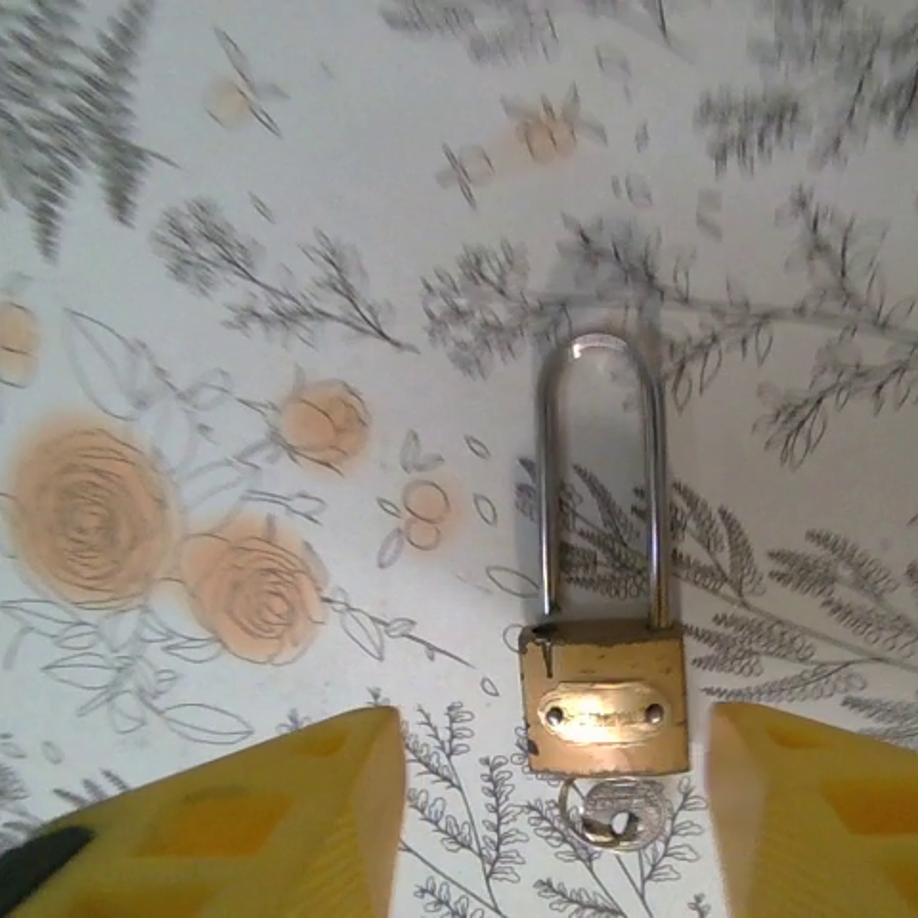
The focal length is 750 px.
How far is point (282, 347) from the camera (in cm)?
14.8
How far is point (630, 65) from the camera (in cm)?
13.3
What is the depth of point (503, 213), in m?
0.14
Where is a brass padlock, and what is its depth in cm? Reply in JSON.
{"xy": [605, 693], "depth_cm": 13.4}
